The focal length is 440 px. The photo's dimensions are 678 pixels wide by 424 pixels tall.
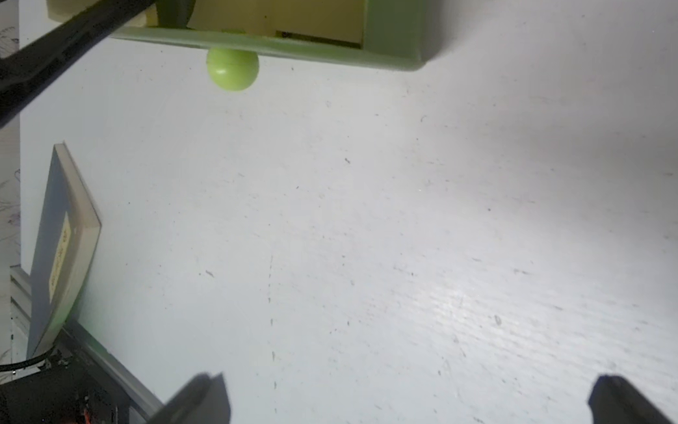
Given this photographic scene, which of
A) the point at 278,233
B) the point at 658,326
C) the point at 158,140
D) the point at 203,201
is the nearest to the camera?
the point at 658,326

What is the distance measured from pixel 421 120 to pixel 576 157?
0.216 feet

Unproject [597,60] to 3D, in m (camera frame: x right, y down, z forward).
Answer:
(0.086, -0.047, 0.131)

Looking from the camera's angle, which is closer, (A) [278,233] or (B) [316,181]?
(B) [316,181]

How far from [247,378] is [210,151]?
0.14 meters

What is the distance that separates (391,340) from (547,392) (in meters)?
0.07

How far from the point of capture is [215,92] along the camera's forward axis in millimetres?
294

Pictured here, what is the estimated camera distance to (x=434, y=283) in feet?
0.62

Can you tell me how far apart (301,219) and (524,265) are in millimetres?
126

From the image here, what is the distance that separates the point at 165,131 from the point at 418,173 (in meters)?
0.23

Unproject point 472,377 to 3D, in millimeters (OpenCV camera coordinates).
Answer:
(55, 62, 182)

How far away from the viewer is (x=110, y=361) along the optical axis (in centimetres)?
46.3

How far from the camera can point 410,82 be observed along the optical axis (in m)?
0.18

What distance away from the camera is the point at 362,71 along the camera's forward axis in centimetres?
20.3

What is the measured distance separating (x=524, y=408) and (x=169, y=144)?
289 millimetres

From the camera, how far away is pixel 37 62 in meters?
0.17

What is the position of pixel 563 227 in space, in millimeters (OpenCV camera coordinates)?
(79, 5, 146)

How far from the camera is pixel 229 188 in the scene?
0.29 meters

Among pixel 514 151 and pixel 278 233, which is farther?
pixel 278 233

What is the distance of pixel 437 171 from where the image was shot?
0.18 m

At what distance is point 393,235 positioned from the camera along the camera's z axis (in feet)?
0.66

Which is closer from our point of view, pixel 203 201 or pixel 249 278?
pixel 249 278

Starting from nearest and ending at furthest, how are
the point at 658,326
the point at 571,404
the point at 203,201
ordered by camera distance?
the point at 658,326, the point at 571,404, the point at 203,201
